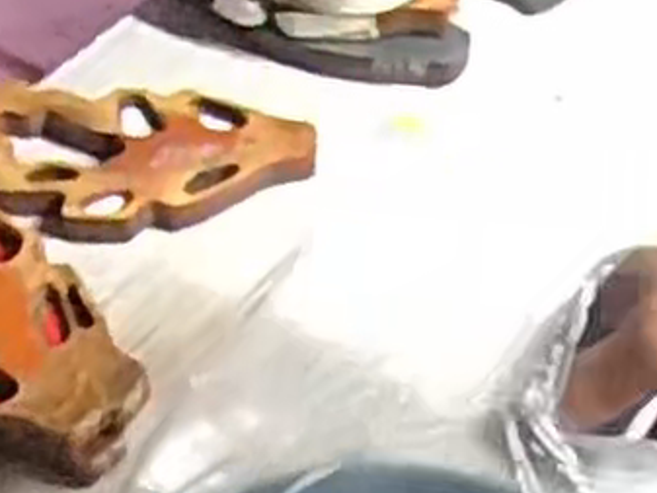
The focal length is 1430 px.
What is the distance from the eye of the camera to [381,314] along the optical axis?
964 mm

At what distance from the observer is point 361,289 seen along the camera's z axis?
37.66 inches

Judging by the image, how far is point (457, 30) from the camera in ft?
3.076

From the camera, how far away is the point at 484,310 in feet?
3.197

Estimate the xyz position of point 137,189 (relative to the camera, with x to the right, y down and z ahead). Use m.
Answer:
(-0.114, -0.034, 0.849)

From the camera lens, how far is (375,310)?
0.963 metres

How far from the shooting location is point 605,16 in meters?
1.002

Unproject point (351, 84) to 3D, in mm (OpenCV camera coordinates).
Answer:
(14, -105, 942)

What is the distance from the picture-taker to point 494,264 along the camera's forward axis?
97.0cm

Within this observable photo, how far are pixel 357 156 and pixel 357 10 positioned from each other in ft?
0.316

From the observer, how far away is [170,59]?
0.996 meters

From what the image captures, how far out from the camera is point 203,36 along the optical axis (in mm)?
972

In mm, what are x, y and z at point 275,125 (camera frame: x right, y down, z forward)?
(-33, -73, 876)

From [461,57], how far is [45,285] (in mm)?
346
